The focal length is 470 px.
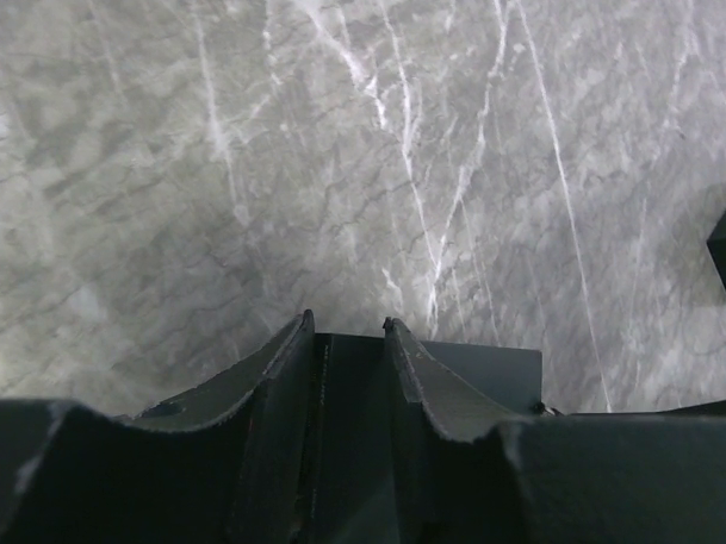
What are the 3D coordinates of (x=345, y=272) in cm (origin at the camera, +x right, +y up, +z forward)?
(-0.7, 0.0, 17.6)

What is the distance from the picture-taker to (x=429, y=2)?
21.5cm

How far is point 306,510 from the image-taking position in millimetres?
143

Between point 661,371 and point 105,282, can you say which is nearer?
point 105,282

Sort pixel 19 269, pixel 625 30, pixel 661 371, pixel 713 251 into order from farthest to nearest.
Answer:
1. pixel 713 251
2. pixel 625 30
3. pixel 661 371
4. pixel 19 269

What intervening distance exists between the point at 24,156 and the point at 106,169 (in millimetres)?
20

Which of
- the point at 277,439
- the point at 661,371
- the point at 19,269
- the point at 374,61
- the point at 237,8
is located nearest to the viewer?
the point at 277,439

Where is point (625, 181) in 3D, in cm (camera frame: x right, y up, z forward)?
(16.4, 5.7, 28.8)

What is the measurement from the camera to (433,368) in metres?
0.10

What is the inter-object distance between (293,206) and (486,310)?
0.10 meters

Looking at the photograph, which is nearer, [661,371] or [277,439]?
[277,439]

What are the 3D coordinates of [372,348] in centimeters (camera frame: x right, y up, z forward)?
(0.3, -2.6, 16.2)

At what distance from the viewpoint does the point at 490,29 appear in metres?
0.24

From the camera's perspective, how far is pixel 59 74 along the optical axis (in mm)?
133

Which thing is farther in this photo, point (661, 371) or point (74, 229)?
point (661, 371)

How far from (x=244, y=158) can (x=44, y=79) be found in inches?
2.34

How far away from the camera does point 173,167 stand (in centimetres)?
14.7

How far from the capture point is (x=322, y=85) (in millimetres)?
179

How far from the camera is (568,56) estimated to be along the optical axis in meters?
0.27

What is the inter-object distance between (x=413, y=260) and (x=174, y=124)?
10.2 centimetres

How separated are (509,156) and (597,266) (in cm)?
8.7

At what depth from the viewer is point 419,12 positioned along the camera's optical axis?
21.1cm
